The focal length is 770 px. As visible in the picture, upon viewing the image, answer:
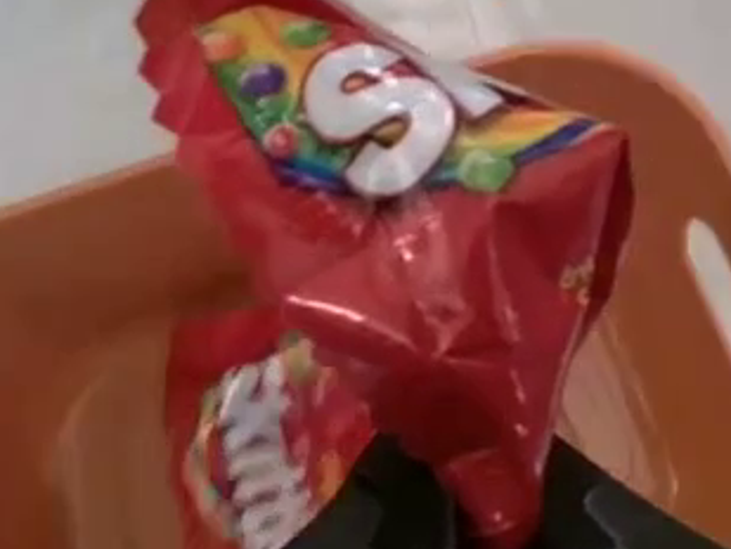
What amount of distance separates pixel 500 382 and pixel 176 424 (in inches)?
3.69

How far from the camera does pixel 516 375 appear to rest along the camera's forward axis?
0.242 feet

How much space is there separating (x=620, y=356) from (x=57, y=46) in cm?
16.6

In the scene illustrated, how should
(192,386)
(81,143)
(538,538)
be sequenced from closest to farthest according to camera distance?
(538,538)
(192,386)
(81,143)

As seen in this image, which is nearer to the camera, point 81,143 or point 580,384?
point 580,384

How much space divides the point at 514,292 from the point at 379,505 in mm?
24

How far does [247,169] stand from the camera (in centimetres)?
8.5

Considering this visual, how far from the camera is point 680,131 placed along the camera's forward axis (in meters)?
0.129

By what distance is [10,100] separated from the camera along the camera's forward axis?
0.208m

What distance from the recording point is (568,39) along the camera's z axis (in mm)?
199

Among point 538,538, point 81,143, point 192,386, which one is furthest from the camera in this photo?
point 81,143

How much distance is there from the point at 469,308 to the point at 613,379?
106mm

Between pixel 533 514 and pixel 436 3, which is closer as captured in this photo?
pixel 533 514

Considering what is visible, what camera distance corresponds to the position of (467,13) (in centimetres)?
20.4

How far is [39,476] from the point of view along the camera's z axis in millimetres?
171

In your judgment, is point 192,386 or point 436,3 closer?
point 192,386

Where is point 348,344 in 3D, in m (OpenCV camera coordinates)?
(-0.002, 0.007, 0.077)

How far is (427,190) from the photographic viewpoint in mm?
77

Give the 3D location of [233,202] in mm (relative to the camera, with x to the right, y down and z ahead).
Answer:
(-14, -8, 86)

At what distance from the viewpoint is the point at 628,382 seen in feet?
0.544

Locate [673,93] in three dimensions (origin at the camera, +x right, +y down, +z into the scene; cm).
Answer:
(5.1, -3.0, 12.6)

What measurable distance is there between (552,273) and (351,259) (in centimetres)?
2.0

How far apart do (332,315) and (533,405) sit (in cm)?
2.2
